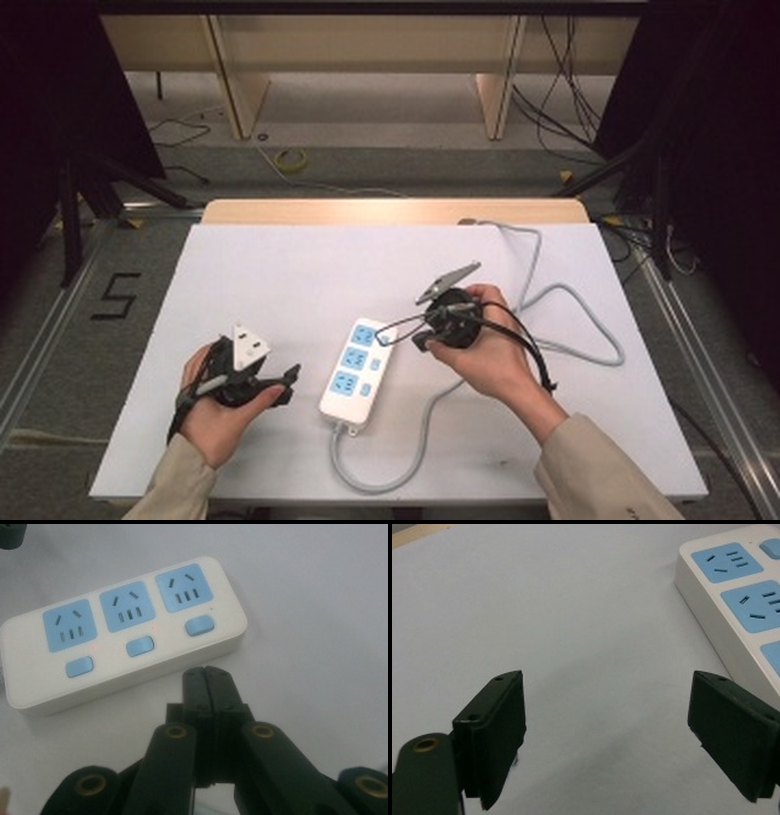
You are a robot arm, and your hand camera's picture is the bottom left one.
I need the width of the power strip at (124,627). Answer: approx. 7.3 centimeters
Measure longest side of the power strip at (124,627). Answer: approx. 16.2 centimeters
